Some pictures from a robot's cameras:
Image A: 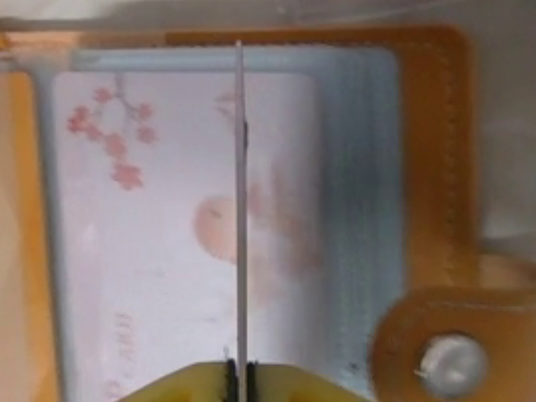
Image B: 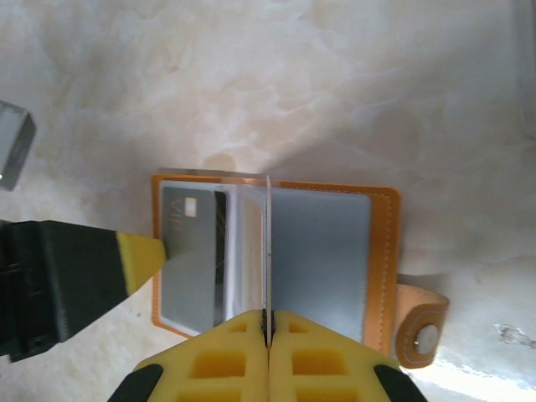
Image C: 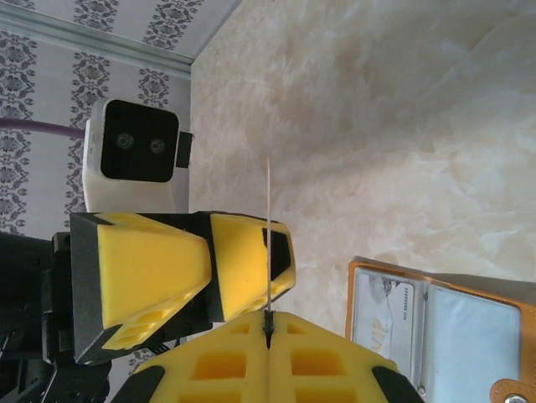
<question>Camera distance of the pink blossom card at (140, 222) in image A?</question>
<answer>Seen from the camera, the pink blossom card at (140, 222) in image A lies at a depth of 15.6 centimetres.</answer>
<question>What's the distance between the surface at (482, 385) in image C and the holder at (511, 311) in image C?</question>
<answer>The real-world distance between the surface at (482, 385) in image C and the holder at (511, 311) in image C is approximately 5.2 centimetres.</answer>
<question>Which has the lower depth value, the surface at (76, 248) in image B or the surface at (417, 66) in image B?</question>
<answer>Of the two, the surface at (76, 248) in image B and the surface at (417, 66) in image B, the one nearest the camera is the surface at (417, 66) in image B.</answer>
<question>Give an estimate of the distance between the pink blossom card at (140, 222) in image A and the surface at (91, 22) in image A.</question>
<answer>The direct distance between the pink blossom card at (140, 222) in image A and the surface at (91, 22) in image A works out to 4.5 centimetres.</answer>
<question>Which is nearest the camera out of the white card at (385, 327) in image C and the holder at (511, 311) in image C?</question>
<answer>Comparing the white card at (385, 327) in image C with the holder at (511, 311) in image C, the nearer to the camera is the holder.</answer>
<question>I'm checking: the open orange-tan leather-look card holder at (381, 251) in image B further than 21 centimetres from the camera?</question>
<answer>no</answer>
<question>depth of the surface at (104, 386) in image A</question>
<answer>The camera sees the surface at (104, 386) in image A at a depth of 17.0 centimetres.</answer>
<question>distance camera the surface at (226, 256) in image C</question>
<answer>The distance between the camera and the surface at (226, 256) in image C comes out to 16.8 centimetres.</answer>
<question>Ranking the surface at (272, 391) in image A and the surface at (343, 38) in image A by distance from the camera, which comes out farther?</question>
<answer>Looking at the surface at (272, 391) in image A and the surface at (343, 38) in image A, the one further back is the surface at (343, 38) in image A.</answer>
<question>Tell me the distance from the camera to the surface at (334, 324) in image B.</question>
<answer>The scene depth at the surface at (334, 324) in image B is 14.8 centimetres.</answer>
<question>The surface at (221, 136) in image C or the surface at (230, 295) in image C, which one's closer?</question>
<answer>Looking at the surface at (230, 295) in image C and the surface at (221, 136) in image C, what sits nearer the lens is the surface at (230, 295) in image C.</answer>
